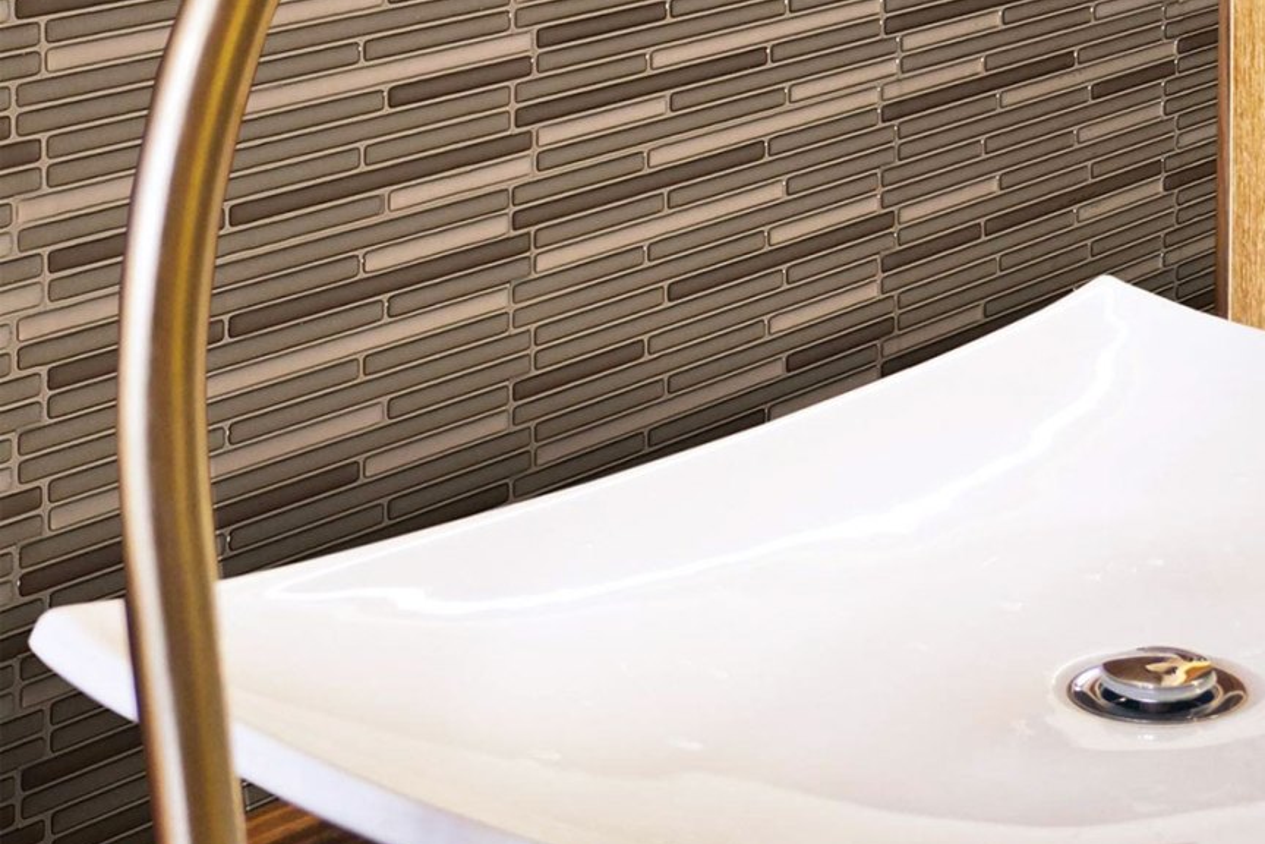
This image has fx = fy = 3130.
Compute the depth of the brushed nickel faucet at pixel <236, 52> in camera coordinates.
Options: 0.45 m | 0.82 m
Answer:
0.82 m
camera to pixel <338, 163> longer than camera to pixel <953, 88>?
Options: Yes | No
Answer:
No
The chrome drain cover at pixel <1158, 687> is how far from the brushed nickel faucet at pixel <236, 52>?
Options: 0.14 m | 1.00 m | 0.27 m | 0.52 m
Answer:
0.52 m
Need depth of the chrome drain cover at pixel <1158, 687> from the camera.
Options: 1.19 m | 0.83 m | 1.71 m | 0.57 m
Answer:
1.19 m
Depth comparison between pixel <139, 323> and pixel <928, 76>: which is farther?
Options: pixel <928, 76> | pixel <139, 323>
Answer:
pixel <928, 76>
